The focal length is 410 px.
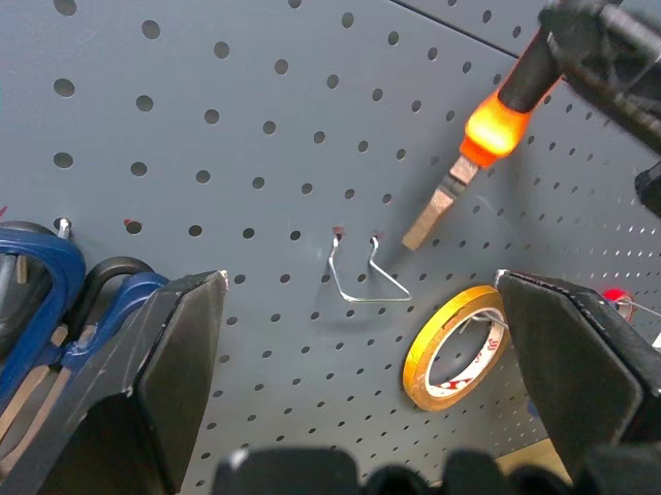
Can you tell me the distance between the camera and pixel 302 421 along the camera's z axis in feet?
0.869

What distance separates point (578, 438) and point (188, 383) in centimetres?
7.3

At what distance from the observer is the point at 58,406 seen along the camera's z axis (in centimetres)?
5.9

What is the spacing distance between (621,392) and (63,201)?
16.9cm

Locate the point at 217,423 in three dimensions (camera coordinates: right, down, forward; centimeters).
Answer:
(-6.4, 10.0, 23.2)

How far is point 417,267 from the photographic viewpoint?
25.2 centimetres

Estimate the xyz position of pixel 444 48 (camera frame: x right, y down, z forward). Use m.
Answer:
(0.055, -0.097, 0.195)

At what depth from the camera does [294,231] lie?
0.200 meters

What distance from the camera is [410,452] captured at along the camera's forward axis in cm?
34.7

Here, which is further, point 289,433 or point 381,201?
point 289,433

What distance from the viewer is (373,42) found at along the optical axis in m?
0.177

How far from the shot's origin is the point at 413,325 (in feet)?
0.900

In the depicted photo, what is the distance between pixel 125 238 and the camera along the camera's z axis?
162mm

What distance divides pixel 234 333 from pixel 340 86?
131mm

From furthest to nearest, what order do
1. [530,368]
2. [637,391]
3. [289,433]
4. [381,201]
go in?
[289,433]
[381,201]
[530,368]
[637,391]

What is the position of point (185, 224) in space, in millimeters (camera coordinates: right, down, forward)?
(-61, -11, 172)

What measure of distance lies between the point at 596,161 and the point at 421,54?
18.5cm

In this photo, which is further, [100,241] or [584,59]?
[100,241]

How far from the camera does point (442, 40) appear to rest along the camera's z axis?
7.58 inches

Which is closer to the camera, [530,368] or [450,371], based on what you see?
[530,368]

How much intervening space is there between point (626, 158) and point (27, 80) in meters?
0.372

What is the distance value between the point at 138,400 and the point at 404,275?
203 mm

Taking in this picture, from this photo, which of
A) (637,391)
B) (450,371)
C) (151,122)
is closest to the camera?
(637,391)
